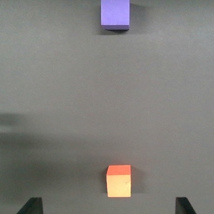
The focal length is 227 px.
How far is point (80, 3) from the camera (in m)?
0.533
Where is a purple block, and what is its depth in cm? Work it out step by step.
Position in the image: (115, 12)
Endpoints: (100, 12), (130, 12)
Size in the image = 130 - 100 = 30 px
Actual size ~ 6.3 cm
Depth = focal length * actual size / size in the image = 227 * 6.3 / 30 = 47.7 cm
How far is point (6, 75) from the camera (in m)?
0.585
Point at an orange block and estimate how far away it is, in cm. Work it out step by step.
Position in the image: (119, 182)
Endpoints: (118, 165), (118, 197)
Size in the image = 197 - 165 = 32 px
Actual size ~ 8.4 cm
Depth = focal length * actual size / size in the image = 227 * 8.4 / 32 = 59.6 cm
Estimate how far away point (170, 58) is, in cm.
55.2
